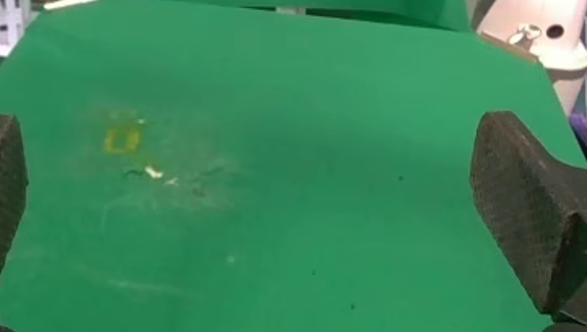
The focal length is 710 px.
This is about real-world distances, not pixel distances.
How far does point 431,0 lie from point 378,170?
726 millimetres

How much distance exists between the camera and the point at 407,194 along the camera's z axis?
638mm

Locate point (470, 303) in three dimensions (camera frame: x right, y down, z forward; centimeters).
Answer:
(12.7, 9.9, 55.4)

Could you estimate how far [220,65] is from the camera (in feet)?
2.481

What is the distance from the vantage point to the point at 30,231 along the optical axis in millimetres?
539

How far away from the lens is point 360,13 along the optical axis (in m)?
1.465

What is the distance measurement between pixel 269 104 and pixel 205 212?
16.8 centimetres

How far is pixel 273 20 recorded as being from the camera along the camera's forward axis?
847 millimetres

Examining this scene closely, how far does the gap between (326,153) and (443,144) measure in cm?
11.8

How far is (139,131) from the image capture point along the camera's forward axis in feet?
2.133

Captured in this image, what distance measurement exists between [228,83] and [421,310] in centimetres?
30.9

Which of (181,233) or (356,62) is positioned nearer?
(181,233)

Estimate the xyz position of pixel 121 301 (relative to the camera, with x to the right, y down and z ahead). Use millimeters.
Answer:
(-124, 96, 505)

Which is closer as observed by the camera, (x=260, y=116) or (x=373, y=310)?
(x=373, y=310)

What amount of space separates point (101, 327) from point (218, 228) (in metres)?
0.128

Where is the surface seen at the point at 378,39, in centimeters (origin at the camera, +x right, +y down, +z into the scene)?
(9.7, -14.9, 84.2)

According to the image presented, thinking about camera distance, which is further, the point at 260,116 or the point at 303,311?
the point at 260,116

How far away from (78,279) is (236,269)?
0.117m

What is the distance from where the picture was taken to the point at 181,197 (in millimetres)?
594

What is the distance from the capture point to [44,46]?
73.7 centimetres

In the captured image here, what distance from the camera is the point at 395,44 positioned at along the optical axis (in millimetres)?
838
